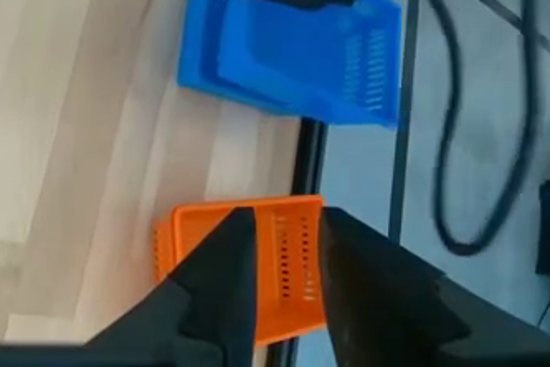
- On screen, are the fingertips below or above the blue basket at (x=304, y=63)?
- The fingertips appear below the blue basket at (x=304, y=63) in the photo.
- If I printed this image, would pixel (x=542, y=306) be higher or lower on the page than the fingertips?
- In the image, pixel (x=542, y=306) appears lower than the fingertips.
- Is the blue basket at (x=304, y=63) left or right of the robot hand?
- Confirmed: right.
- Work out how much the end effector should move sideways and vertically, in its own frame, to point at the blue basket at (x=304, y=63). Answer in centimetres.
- You'd move 6.2 centimetres to the right and 5.2 centimetres down.
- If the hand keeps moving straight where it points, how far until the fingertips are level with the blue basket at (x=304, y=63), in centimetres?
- Looks like 42.1 centimetres.
